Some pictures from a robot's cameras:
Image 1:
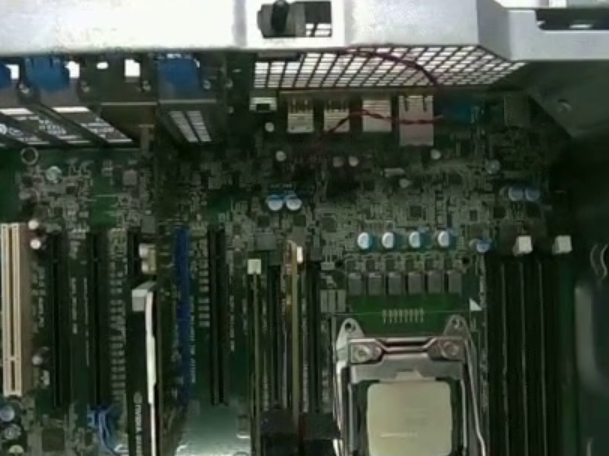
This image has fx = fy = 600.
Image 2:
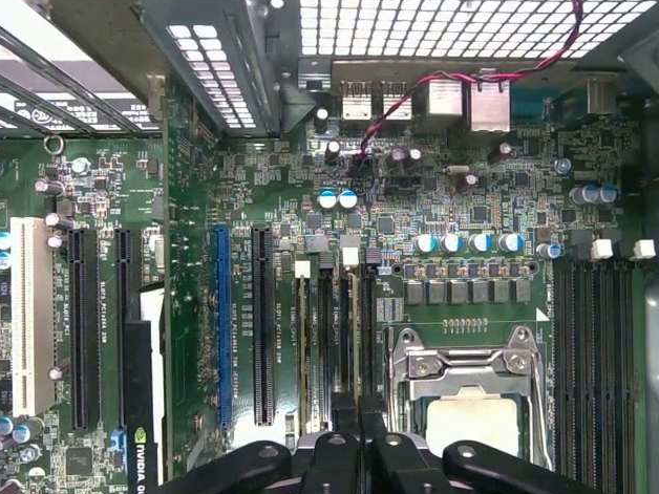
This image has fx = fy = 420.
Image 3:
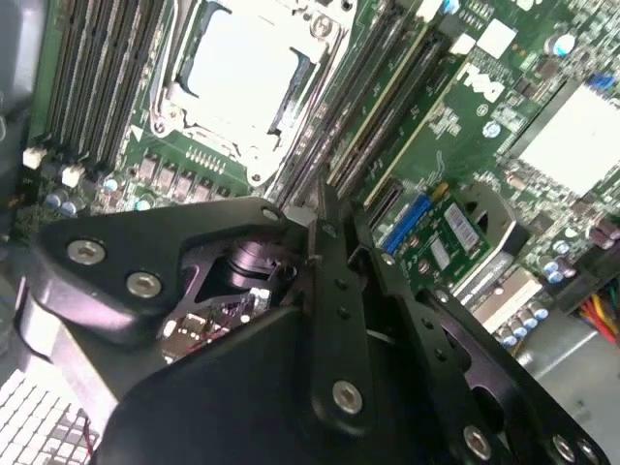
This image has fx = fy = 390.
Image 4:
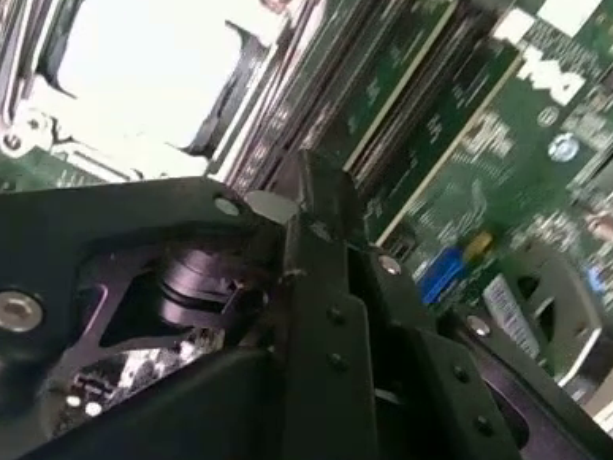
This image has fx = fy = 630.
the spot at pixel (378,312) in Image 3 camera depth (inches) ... 4
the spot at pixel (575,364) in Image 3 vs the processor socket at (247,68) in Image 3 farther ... spot at pixel (575,364) in Image 3
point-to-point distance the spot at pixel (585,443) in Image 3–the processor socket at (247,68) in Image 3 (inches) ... 7
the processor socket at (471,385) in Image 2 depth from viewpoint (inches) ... 8
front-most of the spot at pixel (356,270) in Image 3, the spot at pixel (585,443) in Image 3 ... spot at pixel (585,443) in Image 3
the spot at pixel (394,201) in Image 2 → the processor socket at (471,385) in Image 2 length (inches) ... 4
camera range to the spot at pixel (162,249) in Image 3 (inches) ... 3
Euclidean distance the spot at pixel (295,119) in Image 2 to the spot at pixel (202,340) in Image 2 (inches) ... 4
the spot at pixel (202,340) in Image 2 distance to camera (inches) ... 6
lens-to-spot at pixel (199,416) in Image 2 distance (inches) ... 6
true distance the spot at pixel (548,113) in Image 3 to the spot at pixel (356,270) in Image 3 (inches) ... 5
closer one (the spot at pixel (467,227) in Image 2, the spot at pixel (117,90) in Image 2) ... spot at pixel (117,90) in Image 2
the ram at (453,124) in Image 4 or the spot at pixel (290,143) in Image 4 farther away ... spot at pixel (290,143) in Image 4
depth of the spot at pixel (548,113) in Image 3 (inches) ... 7
